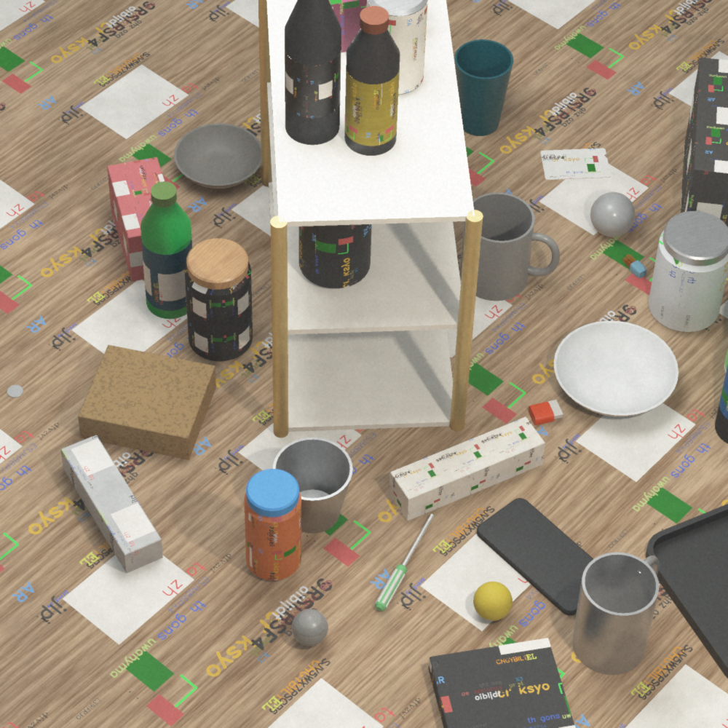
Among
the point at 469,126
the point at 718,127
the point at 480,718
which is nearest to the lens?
the point at 480,718

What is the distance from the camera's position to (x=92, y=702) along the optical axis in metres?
2.39

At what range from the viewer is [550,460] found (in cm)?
261.5

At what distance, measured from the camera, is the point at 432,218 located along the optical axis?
2378mm

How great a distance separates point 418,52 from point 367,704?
708 millimetres

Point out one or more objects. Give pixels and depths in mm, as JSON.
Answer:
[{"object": "ball", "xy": [493, 600], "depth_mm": 2437}, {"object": "cup", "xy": [482, 84], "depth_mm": 2884}]

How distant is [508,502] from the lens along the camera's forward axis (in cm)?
257.4

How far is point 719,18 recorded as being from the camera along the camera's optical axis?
3133 millimetres

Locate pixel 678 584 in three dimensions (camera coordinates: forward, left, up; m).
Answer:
(2.501, -0.349, -0.245)

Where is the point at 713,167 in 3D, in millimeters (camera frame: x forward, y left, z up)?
(2716, -422, 237)

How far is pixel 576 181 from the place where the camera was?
9.568ft

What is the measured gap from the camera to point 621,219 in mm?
2813

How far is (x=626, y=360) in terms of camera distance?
271.2cm

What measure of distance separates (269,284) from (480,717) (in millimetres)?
679

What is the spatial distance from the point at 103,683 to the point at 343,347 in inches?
21.22

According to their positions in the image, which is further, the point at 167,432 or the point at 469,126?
the point at 469,126

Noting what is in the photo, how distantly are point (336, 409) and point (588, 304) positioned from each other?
1.175 feet
